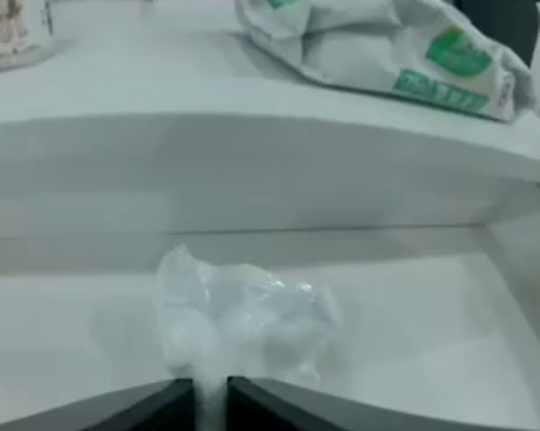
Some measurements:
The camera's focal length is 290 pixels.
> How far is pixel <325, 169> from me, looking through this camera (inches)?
about 7.5 in
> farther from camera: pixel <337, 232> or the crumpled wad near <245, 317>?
pixel <337, 232>
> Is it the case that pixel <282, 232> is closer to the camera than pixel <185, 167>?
nope
